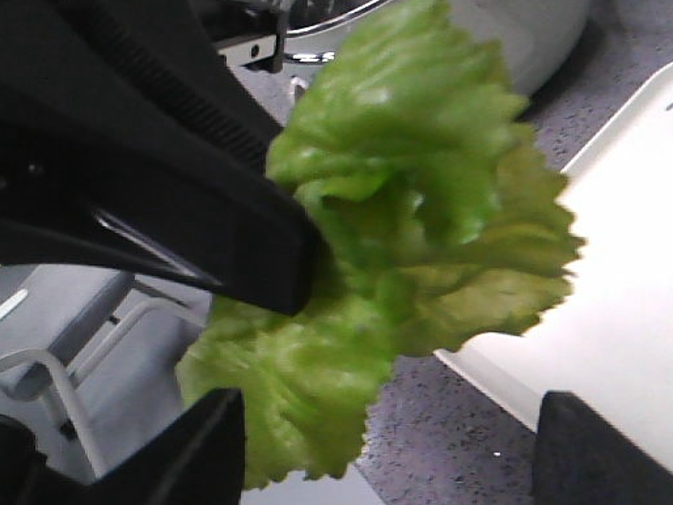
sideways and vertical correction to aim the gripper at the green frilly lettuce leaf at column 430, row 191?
0.6 cm to the right / 4.7 cm up

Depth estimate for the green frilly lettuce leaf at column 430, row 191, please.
approx. 10.2 cm

